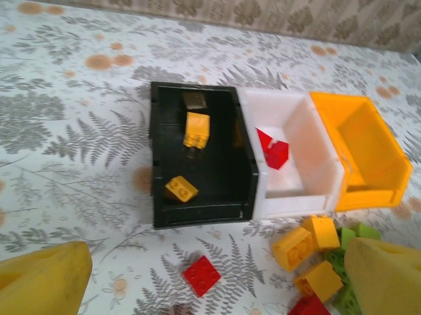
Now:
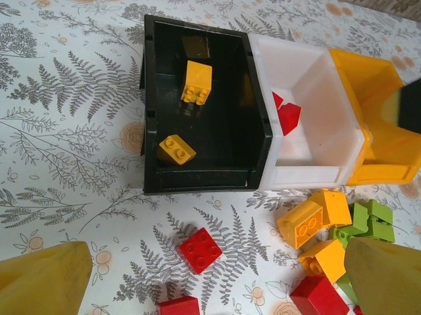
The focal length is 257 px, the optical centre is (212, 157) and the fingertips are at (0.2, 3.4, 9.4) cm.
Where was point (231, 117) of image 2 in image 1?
[228, 157]
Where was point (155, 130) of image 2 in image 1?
[160, 176]
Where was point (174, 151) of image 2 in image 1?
[178, 190]
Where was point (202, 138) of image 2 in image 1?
[203, 176]
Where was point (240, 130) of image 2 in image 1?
[235, 168]
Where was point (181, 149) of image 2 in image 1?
[184, 189]
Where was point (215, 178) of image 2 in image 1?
[213, 212]
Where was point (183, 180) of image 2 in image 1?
[186, 215]
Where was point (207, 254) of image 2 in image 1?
[207, 279]
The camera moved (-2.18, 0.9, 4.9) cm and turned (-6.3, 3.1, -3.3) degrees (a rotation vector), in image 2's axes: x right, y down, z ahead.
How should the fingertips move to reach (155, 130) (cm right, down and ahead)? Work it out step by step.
In image 1: (160, 176)
Lens distortion: small
Corrected for the turn = (160, 176) rotated by (6.3, -3.1, 3.3) degrees = (145, 144)
Disparity in y = 144 - 130 = 14 px
Pixels from centre = 144 - 157 = -13 px
Depth = (focal length * move down - pixels from centre * move ahead) / disparity = (257 * 0.9 - (-13) * 4.9) / 14 = (231.3 - (-63.7)) / 14 = 295 / 14 = 21.1 cm
Right of the camera = (x - centre x) * depth / focal length = (155 - 212) * 21.1 / 257 = -4.7 cm
Down from the camera = (y - centre y) * depth / focal length = (130 - 157) * 21.1 / 257 = -2.2 cm
From the fingertips = (right, down, depth) - fingertips = (-4.7, -2.2, 21.1) - (0.2, 3.4, 9.4) = (-4.9, -5.6, 11.7) cm
Is that point where the fingertips would close? no
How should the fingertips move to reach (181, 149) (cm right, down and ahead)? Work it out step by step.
In image 1: (184, 189)
Lens distortion: small, but the shift is too small to rely on once the turn is undone
Depth: about 26.3 cm
Right of the camera = (x - centre x) * depth / focal length = (181 - 212) * 26.3 / 257 = -3.2 cm
Down from the camera = (y - centre y) * depth / focal length = (149 - 157) * 26.3 / 257 = -0.8 cm
From the fingertips = (right, down, depth) - fingertips = (-3.2, -0.8, 26.3) - (0.2, 3.4, 9.4) = (-3.4, -4.2, 16.9) cm
Is that point where the fingertips would close? no
